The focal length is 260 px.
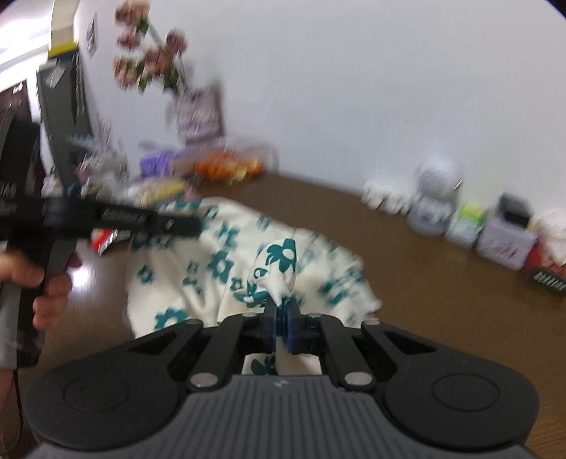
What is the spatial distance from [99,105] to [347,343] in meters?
2.587

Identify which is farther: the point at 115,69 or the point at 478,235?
the point at 115,69

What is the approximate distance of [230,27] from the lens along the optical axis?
554 millimetres

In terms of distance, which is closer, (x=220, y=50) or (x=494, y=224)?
(x=494, y=224)

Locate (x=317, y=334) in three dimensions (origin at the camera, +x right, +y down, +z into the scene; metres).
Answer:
(0.012, 0.035, 0.093)

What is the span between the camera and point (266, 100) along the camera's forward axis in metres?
0.616

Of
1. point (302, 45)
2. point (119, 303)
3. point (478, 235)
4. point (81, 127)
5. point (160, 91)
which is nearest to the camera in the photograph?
point (119, 303)

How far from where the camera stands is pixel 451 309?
0.280 m

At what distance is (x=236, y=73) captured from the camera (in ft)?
2.072

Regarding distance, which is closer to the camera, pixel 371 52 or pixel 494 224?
pixel 494 224

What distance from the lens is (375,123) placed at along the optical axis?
469 mm

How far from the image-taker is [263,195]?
57.3 centimetres

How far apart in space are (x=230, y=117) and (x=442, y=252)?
677 millimetres

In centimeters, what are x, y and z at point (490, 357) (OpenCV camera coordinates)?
(23.5, 13.5, 21.1)

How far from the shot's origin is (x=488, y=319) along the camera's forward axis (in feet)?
0.836

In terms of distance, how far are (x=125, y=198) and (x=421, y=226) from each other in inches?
24.44

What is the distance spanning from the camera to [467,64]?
288 millimetres

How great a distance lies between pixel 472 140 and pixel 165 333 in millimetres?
505

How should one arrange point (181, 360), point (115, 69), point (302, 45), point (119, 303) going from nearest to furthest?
point (181, 360) → point (119, 303) → point (302, 45) → point (115, 69)

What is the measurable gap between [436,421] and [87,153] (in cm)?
288.0

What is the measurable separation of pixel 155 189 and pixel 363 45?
1.741ft

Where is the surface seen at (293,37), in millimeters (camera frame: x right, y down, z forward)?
(20, -465, 473)

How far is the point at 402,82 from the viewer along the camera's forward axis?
0.388m
